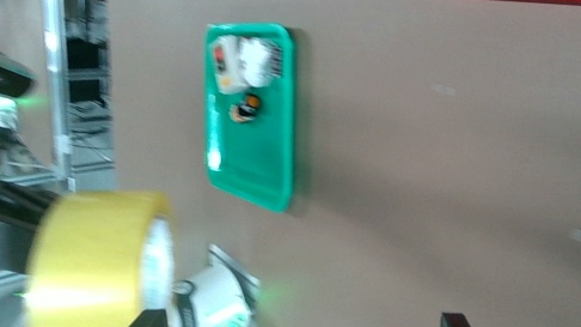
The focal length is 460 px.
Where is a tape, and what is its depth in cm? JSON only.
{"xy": [101, 260], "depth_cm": 24.8}
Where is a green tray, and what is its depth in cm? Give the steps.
Pixel: (249, 157)
Edges: (249, 23), (249, 200)
Span in pixels = 200 - 23 = 177 px
True span ≈ 33.4 cm
Distance = focal length · true span / span in pixels = 460 · 33.4 / 177 = 86.8 cm
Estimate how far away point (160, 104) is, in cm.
117.6
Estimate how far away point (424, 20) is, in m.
0.607
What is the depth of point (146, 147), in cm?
127.7
